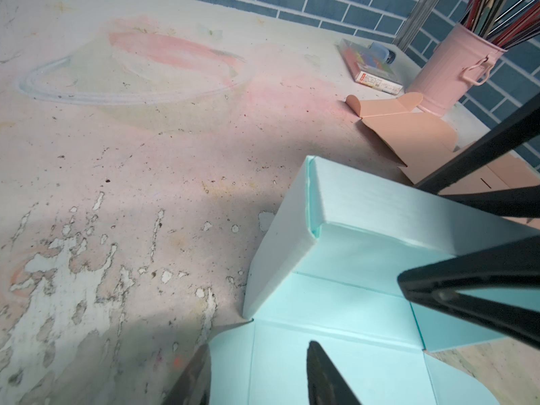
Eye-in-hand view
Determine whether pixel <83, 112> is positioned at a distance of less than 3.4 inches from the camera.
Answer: No.
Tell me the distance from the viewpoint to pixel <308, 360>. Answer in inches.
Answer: 3.3 inches.
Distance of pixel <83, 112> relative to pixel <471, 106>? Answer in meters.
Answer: approx 0.839 meters
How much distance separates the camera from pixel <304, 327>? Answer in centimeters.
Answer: Maybe 15.9 centimeters.
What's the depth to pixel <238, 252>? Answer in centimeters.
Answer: Depth: 18.1 centimeters.
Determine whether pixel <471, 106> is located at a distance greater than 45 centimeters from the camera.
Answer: Yes.
